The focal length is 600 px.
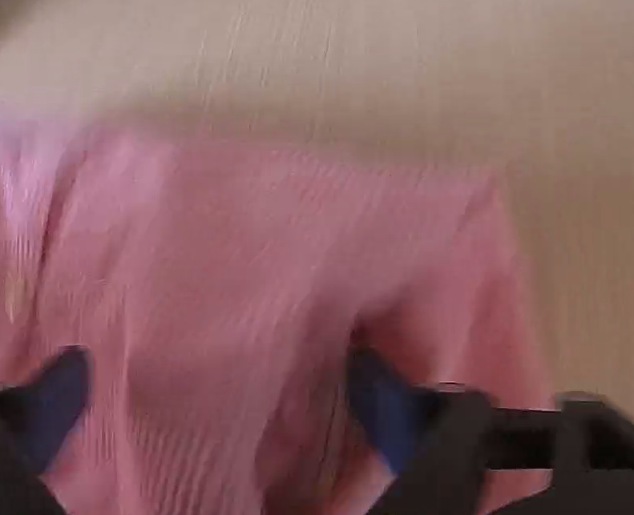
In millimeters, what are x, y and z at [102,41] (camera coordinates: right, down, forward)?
(-142, -147, 368)

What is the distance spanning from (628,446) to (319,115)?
0.228 metres

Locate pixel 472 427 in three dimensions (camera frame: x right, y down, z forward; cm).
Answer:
(2.3, 2.5, 8.3)

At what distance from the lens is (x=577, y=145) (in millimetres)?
240

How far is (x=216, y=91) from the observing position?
1.006 feet

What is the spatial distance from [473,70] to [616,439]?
22.7cm

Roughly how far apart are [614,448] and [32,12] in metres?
0.500

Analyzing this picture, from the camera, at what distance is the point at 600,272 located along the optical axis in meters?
0.209

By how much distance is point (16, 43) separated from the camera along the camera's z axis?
15.76 inches

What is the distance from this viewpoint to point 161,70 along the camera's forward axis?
0.330 meters

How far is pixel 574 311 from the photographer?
204 mm

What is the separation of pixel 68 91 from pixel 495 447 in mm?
342

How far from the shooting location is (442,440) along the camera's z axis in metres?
0.079

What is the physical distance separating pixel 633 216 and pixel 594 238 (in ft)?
0.068

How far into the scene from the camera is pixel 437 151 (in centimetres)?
25.4

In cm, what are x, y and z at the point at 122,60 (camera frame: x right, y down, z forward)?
(-12.0, -12.4, 34.8)

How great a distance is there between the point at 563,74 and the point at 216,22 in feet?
0.682

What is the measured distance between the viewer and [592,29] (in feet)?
0.888
